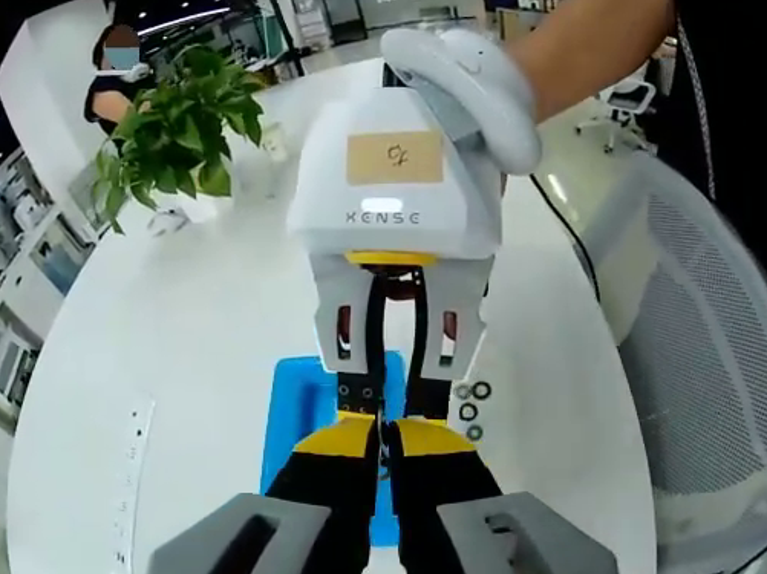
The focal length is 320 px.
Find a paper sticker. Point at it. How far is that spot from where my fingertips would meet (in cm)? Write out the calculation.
Where the fingertips would meet: pixel (390, 424), depth ~ 11.6 cm
Paper sticker: pixel (380, 156), depth ~ 8.0 cm
Forward = object depth - fingertip depth = 8.0 - 11.6 = -3.6 cm
Right of the fingertips ~ -0.4 cm
Down from the fingertips ~ -8.9 cm
Total distance = sqrt(forward**2 + right**2 + down**2) = sqrt((-3.6)**2 + (-0.4)**2 + (-8.9)**2) = 9.6 cm
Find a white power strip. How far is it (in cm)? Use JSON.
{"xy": [141, 410], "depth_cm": 32.8}
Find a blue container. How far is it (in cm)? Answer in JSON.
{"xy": [305, 391], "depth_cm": 31.3}
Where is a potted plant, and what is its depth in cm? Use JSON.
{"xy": [176, 149], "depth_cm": 42.6}
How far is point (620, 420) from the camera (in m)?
0.222
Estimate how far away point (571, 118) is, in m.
2.072
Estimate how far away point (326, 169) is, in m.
0.082
